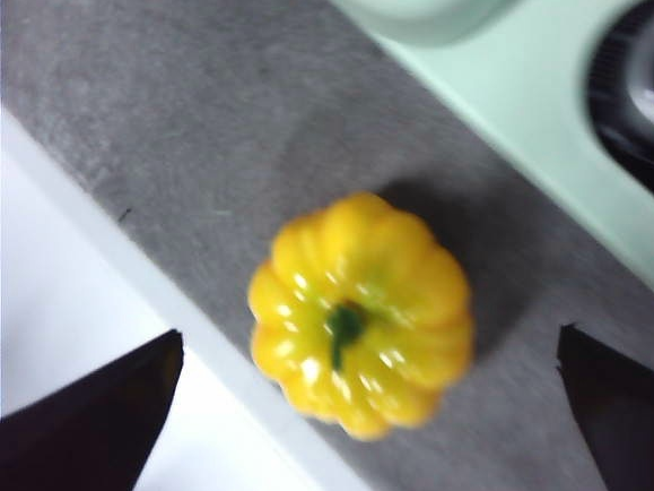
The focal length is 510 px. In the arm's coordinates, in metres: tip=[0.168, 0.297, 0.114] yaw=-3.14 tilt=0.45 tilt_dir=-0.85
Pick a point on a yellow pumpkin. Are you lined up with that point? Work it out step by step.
Yellow pumpkin: pixel (362, 313)
Where the gripper would land: (413, 309)
Error right in the image ≈ -0.017 m
Error up in the image ≈ -0.002 m
Image right, in the arm's axes = (cos(yaw), sin(yaw)) = (cos(-3.14), sin(-3.14)) = (-1.000, -0.002)
Image up, in the arm's axes = (-sin(yaw), cos(yaw)) = (0.002, -1.000)
Move = error right * image right + error up * image up = -0.017 * (-1.000, -0.002) + (-0.002) * (0.002, -1.000) = (0.017, 0.002) m
Goal = tip + move = (0.168, 0.297) + (0.017, 0.002) = (0.185, 0.299) m
Distance to move = sqrt(0.017^2 + 0.002^2) = 0.017 m
Lined up (within 0.02 m)? 0.017 < 0.02, so yes
